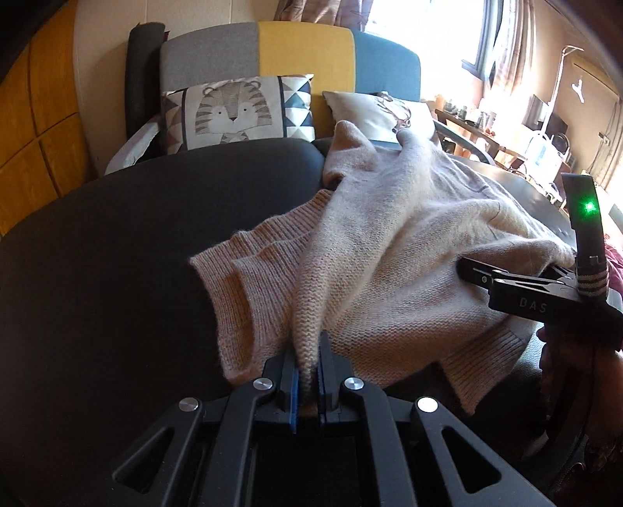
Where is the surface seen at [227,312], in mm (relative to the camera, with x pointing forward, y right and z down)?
(158, -56, 28)

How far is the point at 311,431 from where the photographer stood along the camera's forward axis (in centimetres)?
11.8

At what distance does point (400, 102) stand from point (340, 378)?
1.058 meters

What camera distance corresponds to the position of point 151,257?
18.7 centimetres

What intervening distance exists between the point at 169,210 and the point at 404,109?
3.104ft

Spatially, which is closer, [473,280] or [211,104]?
[473,280]

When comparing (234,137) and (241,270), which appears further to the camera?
(234,137)

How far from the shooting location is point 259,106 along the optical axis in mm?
619

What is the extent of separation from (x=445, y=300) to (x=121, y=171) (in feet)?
1.657

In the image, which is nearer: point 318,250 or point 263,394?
point 263,394

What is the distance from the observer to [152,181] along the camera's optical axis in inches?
10.87

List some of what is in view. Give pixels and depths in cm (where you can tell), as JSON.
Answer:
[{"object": "sofa", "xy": [304, 51]}, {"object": "dark round table", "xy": [116, 253], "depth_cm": 18.6}, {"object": "wooden wall", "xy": [35, 128]}, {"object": "beige knit sweater", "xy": [389, 241], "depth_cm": 16.2}, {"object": "cluttered shelf", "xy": [479, 120], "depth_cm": 92.2}, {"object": "tiger cushion", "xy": [237, 113], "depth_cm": 60.9}]

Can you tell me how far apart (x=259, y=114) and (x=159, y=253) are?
652 millimetres

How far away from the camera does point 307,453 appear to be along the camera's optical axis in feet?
0.361

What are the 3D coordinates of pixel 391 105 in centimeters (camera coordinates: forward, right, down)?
(72.2, 32.6, -64.4)

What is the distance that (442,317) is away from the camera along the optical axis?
0.131m

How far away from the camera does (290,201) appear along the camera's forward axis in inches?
9.85

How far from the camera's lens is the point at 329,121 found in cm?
77.8
